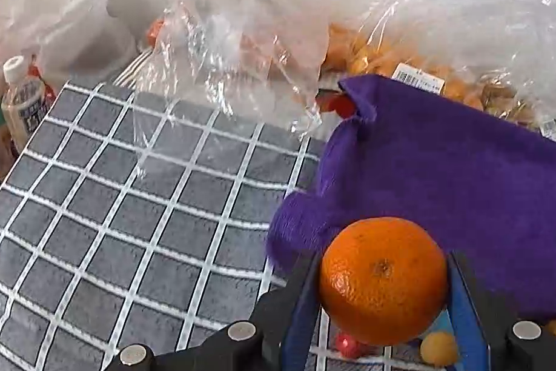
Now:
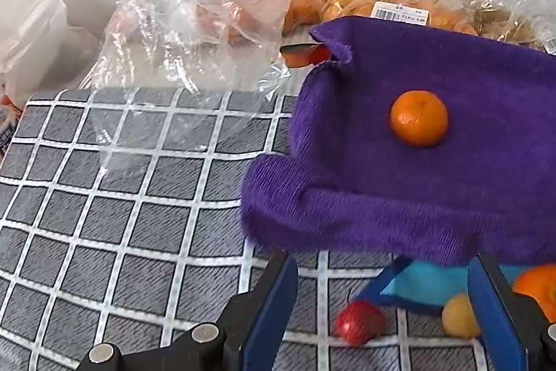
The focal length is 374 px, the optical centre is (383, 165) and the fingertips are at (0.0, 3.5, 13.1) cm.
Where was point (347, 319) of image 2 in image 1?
[346, 337]
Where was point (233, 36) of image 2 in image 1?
[273, 73]
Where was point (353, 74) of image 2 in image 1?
[373, 130]
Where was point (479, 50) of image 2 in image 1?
[482, 124]
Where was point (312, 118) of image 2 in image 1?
[338, 165]
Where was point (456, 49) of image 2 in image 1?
[463, 121]
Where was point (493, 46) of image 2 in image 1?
[495, 122]
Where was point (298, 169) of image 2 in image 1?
[323, 209]
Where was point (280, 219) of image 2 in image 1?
[302, 247]
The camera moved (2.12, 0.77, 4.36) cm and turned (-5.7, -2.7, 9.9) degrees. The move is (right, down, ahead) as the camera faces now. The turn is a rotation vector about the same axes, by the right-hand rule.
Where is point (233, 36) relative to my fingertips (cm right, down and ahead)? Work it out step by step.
Match in image 1: (273, 73)
Lens distortion: too large to triangulate
Depth by eye ≈ 27.3 cm
Right of the camera ≈ -12.2 cm
Down from the camera ≈ -10.5 cm
Offset = (right, down, depth) − fingertips = (-12.2, -10.5, 27.3) − (0.0, 3.5, 13.1) = (-12.2, -14.0, 14.2) cm
Between the fingers? no
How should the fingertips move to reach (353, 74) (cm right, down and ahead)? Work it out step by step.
Match in image 1: (373, 130)
Lens distortion: small
Without the rotation = (373, 130) rotated by (5.7, 2.7, -9.9) degrees = (381, 93)
Shift in x = 381 − 353 = 28 px
Pixels from centre = 381 − 383 = -2 px
Depth = (focal length × move right − pixels from centre × move ahead) / shift = (374 × 2.12 − (-2) × 4.36) / 28 = (792.88 − (-8.72)) / 28 = 801.6 / 28 = 28.6 cm
Right of the camera ≈ -2.4 cm
Down from the camera ≈ -7.1 cm
Offset = (right, down, depth) − fingertips = (-2.4, -7.1, 28.6) − (0.0, 3.5, 13.1) = (-2.4, -10.6, 15.5) cm
Between the fingers? no
